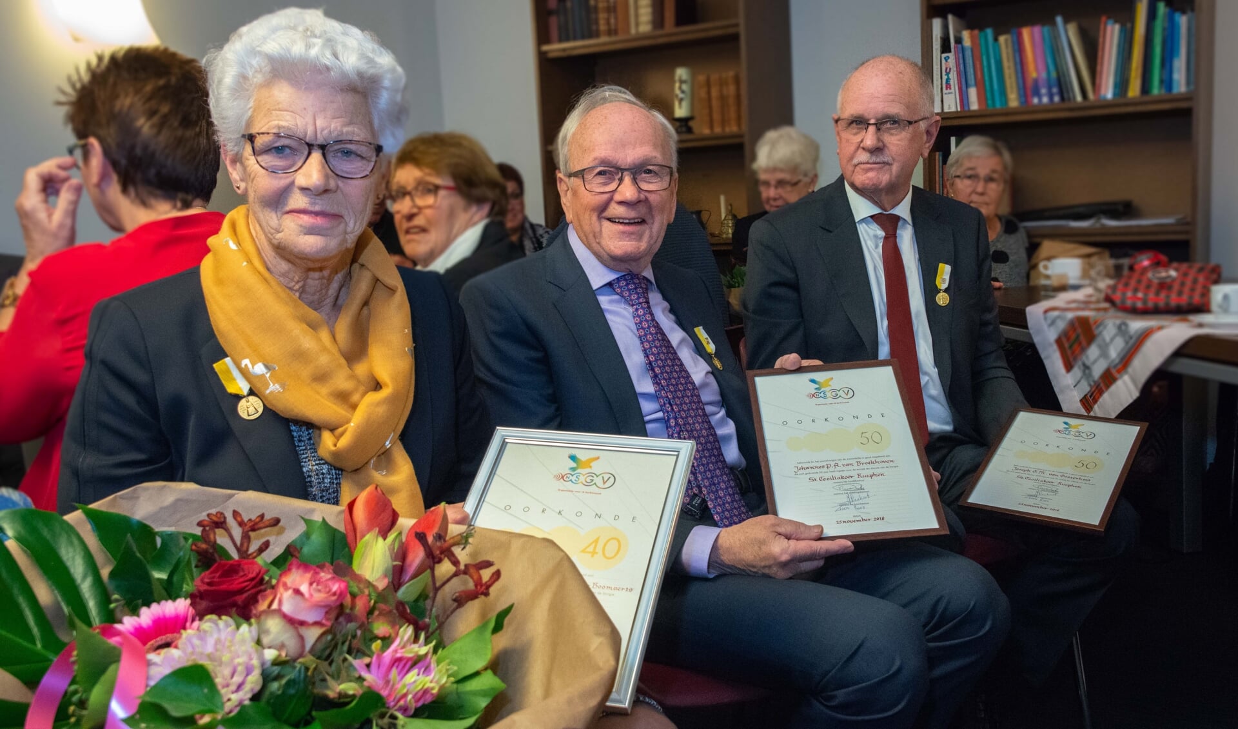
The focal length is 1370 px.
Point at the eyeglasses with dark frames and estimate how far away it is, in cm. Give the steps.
Pixel: (300, 151)
Edges: (249, 148), (378, 160)
Size in pixels = sqrt((378 - 249)**2 + (160 - 148)**2) = 130 px
Real size ~ 16.6 cm
Distance from the camera = focal length * real size / size in pixels = 1370 * 16.6 / 130 = 174.9 cm
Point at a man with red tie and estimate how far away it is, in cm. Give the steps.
Pixel: (923, 323)
Edges: (838, 95), (1066, 645)
Size in pixels = sqrt((1066 - 838)**2 + (645 - 95)**2) = 595 px
Real size ~ 85.4 cm
Distance from the camera = focal length * real size / size in pixels = 1370 * 85.4 / 595 = 196.6 cm
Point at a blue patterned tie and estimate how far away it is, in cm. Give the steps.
Pixel: (682, 408)
Edges: (625, 273), (734, 524)
Size in pixels = sqrt((734 - 625)**2 + (524 - 273)**2) = 274 px
Real size ~ 40.2 cm
Distance from the camera = focal length * real size / size in pixels = 1370 * 40.2 / 274 = 201.0 cm
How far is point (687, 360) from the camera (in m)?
2.089
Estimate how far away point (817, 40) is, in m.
2.066
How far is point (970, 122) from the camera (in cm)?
193.5
